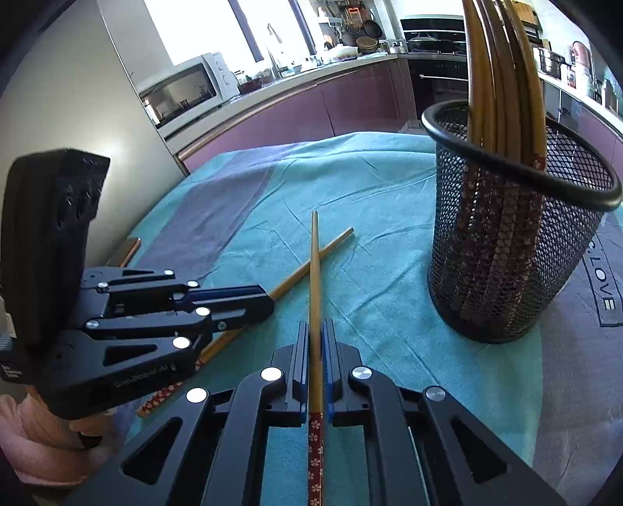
What's the 3D distance the surface at 453,116 to the microwave seen at 183,93? Use inches. Round it.
=> About 36 in
What's the 3D distance the surface at 340,308 to the surface at 506,357? Use inches. Round it.
=> About 4 in
What's the 3D distance the surface at 367,378 to the surface at 430,161? Use inches. Round it.
=> About 8 in
What's the 3D distance the surface at 416,129 to the surface at 389,74? Use inches. Round it.
=> About 26 in
Which is closer to where the photo was taken from, the surface at 453,116 or the microwave seen at 183,93?
=> The surface at 453,116
So how far away from us is the surface at 340,308 in this picture? Use inches. Round it.
=> About 5 in
In this picture, how far from the camera is the surface at 416,129? Use inches. Round it.
=> About 73 in
Camera distance of the surface at 389,74? Use inches. Round it.
=> About 54 in
